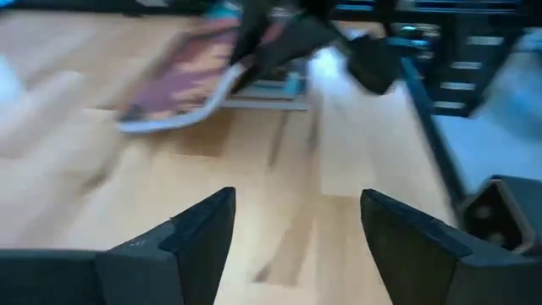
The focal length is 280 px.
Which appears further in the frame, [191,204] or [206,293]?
[191,204]

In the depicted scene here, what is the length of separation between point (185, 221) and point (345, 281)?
133 millimetres

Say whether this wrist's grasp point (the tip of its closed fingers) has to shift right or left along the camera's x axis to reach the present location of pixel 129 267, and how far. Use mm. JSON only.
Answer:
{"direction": "left", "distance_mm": 31}

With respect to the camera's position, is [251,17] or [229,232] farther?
[251,17]

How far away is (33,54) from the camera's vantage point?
17.19 inches

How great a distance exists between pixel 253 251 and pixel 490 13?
1.863 ft

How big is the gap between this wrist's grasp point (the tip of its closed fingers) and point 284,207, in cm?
10.6

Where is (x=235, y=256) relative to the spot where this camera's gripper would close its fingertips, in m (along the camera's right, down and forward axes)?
(-0.036, 0.049, 0.077)

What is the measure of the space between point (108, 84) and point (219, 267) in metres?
0.372

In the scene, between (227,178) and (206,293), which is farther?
(227,178)

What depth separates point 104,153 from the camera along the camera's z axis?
0.872ft

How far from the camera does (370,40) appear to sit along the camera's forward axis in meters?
0.191

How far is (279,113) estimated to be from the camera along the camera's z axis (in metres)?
0.307

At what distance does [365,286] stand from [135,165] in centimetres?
21.6

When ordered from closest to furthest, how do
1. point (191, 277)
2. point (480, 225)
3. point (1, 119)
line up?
point (191, 277)
point (480, 225)
point (1, 119)

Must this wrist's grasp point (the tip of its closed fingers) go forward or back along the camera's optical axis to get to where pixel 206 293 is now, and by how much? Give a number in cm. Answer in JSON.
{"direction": "back", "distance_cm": 3.9}

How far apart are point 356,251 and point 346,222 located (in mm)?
23

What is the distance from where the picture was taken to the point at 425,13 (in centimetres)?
47.7

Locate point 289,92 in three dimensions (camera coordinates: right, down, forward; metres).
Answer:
(0.019, -0.075, 0.326)

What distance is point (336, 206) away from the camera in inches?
8.41

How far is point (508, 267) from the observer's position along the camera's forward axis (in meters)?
0.045

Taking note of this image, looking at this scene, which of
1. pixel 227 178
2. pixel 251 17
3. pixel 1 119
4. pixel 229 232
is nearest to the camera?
pixel 229 232

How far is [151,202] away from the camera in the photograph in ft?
0.726

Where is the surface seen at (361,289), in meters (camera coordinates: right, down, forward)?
(0.054, 0.082, 0.168)

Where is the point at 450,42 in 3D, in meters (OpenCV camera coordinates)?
(0.325, -0.206, 0.496)

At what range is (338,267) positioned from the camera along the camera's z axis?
179 millimetres

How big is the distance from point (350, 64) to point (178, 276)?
0.176 m
